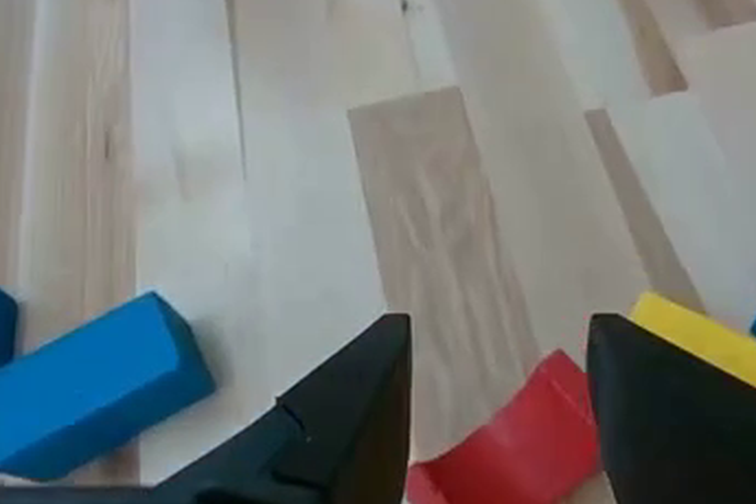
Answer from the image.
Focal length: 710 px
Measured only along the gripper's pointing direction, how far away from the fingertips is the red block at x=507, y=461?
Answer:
75 millimetres.
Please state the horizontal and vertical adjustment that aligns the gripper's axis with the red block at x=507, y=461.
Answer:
12 millimetres to the right; 79 millimetres down.
